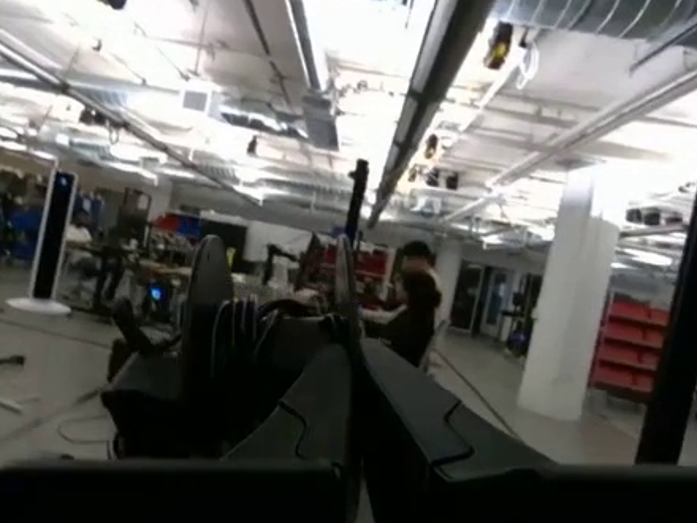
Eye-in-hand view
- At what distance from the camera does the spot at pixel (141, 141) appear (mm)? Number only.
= 5700
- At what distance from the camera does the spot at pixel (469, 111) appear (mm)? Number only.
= 4842
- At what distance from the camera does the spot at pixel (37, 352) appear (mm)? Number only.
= 4238
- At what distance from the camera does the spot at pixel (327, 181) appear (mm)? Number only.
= 5903
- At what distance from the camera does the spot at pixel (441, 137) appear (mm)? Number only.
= 5565
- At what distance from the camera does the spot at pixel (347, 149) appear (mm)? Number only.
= 5799
